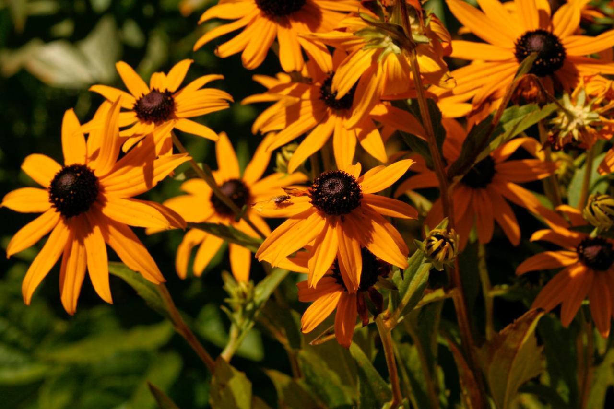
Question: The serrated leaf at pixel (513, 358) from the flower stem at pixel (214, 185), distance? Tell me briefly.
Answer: Approximately 0.150 metres.

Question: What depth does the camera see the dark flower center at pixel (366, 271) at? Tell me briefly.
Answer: Somewhere near 0.359 metres.

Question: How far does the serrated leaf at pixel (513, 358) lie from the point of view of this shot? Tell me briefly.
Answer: Somewhere near 0.395 metres.

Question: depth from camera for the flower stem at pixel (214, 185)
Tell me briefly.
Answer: 0.418 metres or so.

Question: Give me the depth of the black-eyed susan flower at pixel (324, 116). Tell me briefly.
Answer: About 0.416 metres from the camera.

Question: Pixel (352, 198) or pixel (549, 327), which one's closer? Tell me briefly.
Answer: Should be pixel (352, 198).

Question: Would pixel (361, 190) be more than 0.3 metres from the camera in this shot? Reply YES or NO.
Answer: YES

